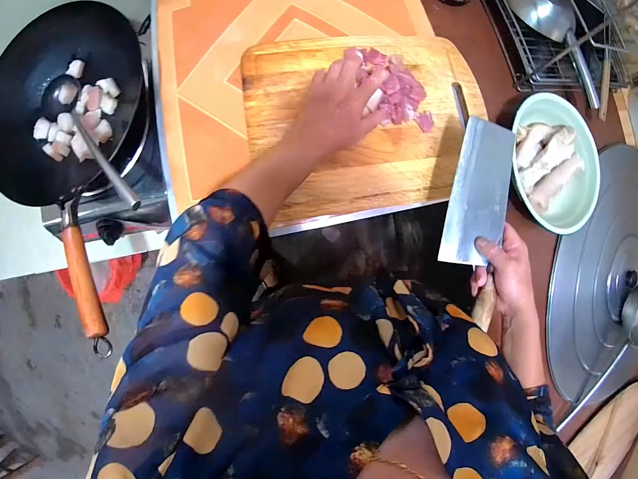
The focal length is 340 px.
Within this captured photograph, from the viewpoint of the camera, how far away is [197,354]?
20.7cm

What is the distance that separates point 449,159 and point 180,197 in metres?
0.42

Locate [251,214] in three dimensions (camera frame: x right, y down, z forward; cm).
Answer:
(-6.2, -2.3, 30.3)

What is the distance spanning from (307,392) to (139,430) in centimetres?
10.4

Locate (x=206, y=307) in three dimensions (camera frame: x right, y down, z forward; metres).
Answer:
(-0.083, 0.052, 0.236)

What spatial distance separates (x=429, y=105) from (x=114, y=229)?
57.3 centimetres

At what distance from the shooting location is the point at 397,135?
48.3 centimetres

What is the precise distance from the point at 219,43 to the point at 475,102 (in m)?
0.44

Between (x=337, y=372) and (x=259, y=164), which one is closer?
(x=337, y=372)

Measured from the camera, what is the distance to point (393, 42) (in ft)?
1.54

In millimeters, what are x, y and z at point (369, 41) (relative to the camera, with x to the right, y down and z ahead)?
(88, -318, 470)

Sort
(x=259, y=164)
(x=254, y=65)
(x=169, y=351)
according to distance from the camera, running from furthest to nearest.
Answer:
(x=254, y=65) > (x=259, y=164) > (x=169, y=351)

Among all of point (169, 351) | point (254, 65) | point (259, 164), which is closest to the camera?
point (169, 351)

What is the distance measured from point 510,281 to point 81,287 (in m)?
0.51

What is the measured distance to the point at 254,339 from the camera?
0.25 metres

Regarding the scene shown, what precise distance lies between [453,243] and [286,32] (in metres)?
0.41

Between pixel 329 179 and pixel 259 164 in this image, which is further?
pixel 329 179

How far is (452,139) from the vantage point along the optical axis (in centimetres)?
48.9

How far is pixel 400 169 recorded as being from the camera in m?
0.48

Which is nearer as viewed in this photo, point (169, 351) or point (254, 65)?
point (169, 351)

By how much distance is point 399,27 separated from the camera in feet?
2.03

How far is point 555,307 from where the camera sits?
1.829 ft

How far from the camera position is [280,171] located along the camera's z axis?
1.135 feet
